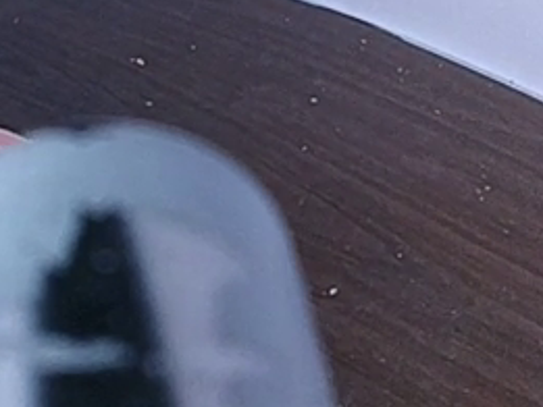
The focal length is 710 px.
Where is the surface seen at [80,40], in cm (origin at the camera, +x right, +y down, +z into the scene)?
(-15.4, -13.4, 55.2)

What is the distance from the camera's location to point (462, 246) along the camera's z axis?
0.439 metres

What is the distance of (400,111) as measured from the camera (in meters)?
0.531

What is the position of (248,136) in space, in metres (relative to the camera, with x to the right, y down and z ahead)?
(-0.016, -0.046, 0.487)

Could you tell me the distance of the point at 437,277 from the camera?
41.8cm

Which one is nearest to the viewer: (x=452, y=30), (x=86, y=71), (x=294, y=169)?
(x=294, y=169)

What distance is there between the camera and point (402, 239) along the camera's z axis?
17.14 inches

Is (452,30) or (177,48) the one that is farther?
(452,30)

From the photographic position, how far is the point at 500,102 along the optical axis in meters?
0.560

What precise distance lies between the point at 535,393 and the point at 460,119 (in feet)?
0.779

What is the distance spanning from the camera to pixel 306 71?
0.554m

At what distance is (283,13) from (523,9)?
21.1 cm

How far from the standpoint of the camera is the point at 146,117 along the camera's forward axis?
491 mm

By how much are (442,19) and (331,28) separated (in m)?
0.100

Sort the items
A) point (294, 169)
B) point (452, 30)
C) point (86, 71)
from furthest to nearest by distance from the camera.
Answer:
point (452, 30) > point (86, 71) > point (294, 169)

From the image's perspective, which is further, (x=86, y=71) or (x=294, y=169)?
(x=86, y=71)

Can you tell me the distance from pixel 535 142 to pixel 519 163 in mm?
36

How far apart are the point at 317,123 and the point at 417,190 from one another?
3.49 inches

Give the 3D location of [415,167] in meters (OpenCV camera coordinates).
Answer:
(0.100, -0.025, 0.488)

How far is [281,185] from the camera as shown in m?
0.456

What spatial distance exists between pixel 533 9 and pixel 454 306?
0.956 ft

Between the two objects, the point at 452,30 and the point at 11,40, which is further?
the point at 452,30

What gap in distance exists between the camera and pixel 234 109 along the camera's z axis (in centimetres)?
50.9
